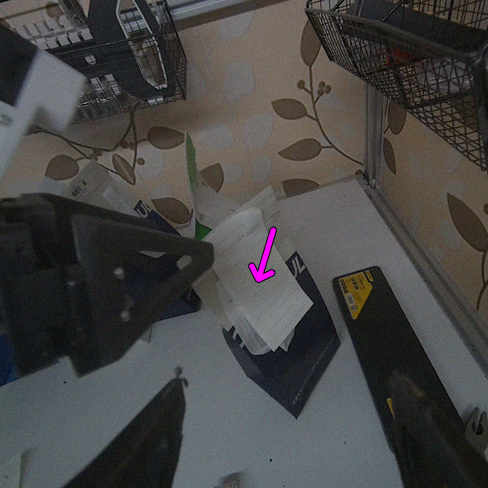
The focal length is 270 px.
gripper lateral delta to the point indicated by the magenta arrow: 28 mm to the left
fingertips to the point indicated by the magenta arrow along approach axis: 170 mm
